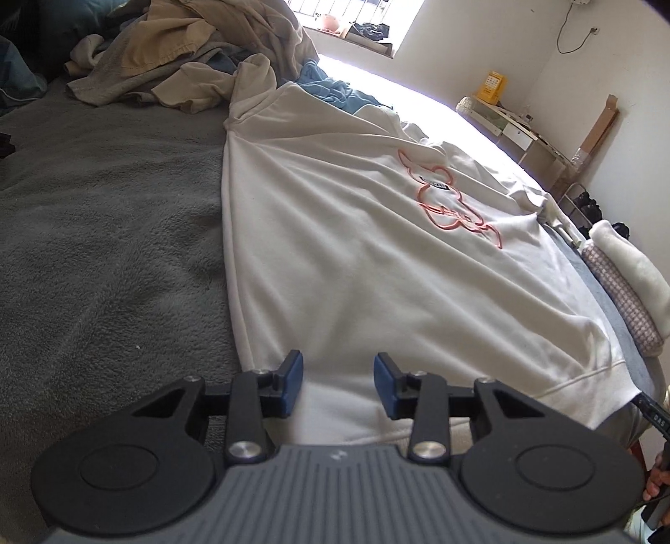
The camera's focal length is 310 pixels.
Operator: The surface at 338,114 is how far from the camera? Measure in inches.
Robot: 13.9
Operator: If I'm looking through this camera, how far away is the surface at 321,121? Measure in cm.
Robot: 34.6
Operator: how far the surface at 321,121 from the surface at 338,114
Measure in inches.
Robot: 1.1
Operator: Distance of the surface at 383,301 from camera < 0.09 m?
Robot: no
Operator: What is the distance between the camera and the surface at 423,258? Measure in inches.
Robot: 10.2
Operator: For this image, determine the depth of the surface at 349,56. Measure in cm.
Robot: 179.6
